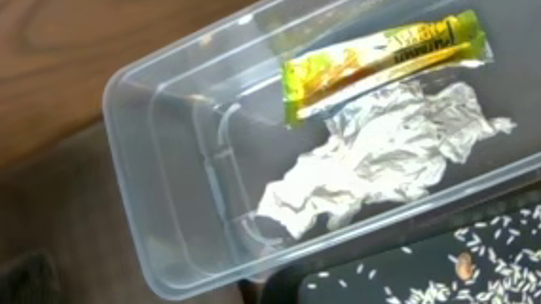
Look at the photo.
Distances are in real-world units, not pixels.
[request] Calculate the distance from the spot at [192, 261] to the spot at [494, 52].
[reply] 220 millimeters
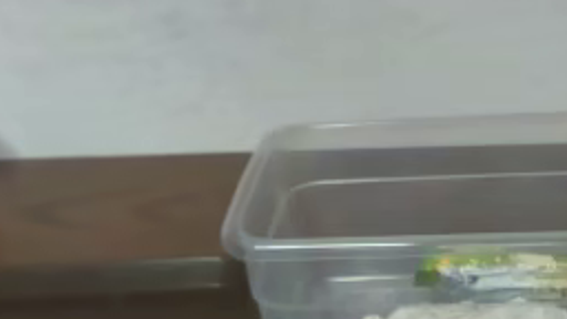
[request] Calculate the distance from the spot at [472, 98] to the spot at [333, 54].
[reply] 121 millimeters
